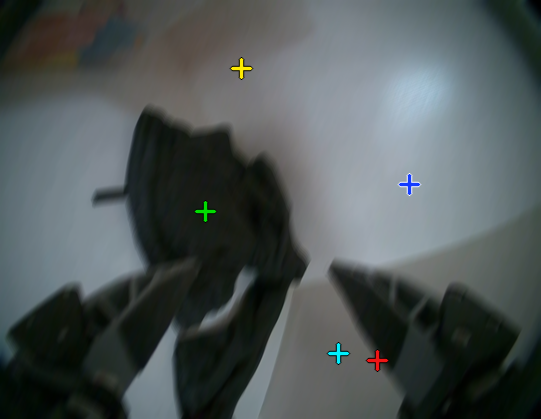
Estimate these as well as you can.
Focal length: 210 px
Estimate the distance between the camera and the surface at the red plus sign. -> Somewhere near 25.6 centimetres.
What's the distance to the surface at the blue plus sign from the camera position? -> 35.6 centimetres, roughly.
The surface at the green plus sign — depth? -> The camera is 22.0 centimetres from the surface at the green plus sign.
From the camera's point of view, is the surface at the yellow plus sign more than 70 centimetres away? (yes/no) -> no
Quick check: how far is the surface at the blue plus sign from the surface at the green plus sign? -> Somewhere around 35.9 centimetres.
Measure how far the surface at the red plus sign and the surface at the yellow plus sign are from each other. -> My estimate is 54.0 centimetres.
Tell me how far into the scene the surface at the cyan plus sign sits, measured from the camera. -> 29.7 centimetres.
